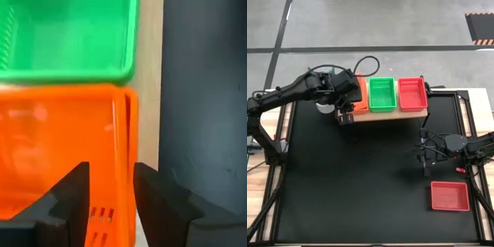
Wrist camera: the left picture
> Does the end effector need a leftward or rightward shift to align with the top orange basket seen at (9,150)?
left
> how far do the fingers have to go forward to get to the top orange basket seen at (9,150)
around 7 inches
